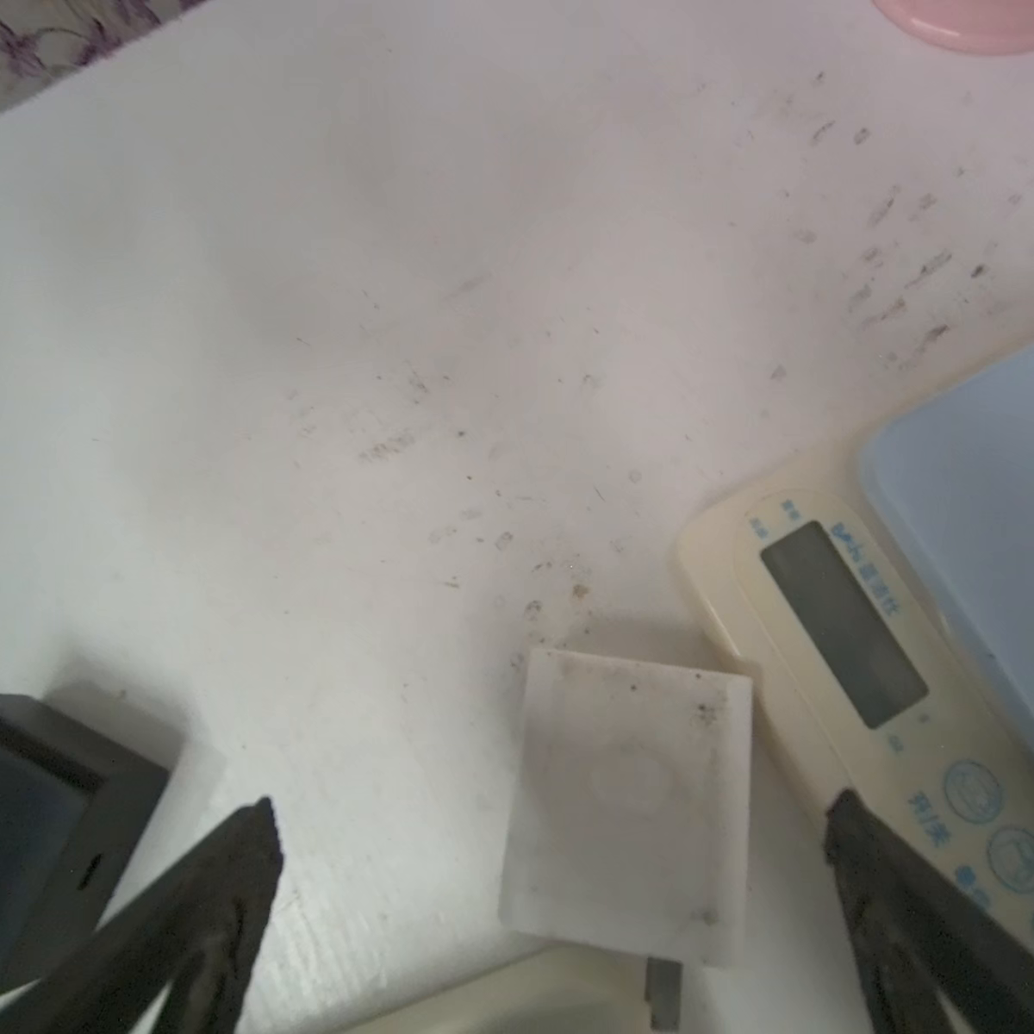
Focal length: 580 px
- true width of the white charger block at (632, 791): 5.3 centimetres
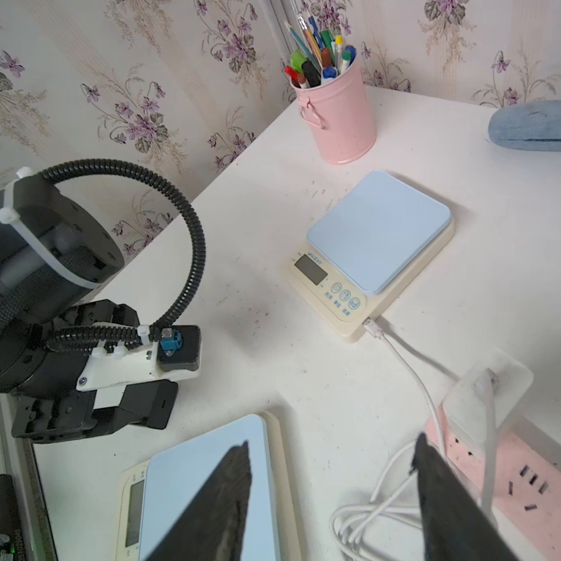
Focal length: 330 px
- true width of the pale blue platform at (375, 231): 12.2 centimetres
